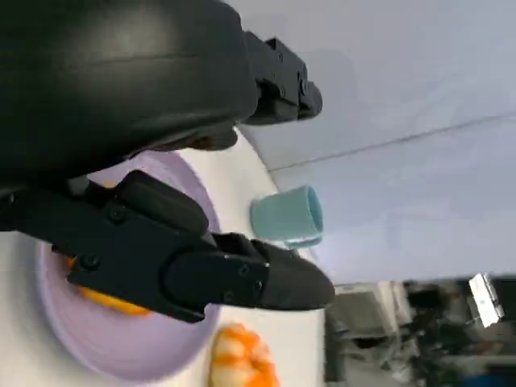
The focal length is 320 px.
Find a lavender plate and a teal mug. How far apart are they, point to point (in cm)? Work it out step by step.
Lavender plate: at (133, 350), depth ≈ 24.4 cm
Teal mug: at (287, 217), depth ≈ 46.3 cm
Gap in the image plane ≈ 16.2 cm
Depth gap = 46.3 - 24.4 = 21.9 cm
Straight-line distance = √(gap in the image plane² + depth gap²) = √(16.2² + 21.9²) = 27.2 cm
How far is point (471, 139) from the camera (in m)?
0.481
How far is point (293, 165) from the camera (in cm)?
57.6
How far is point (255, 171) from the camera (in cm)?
55.9
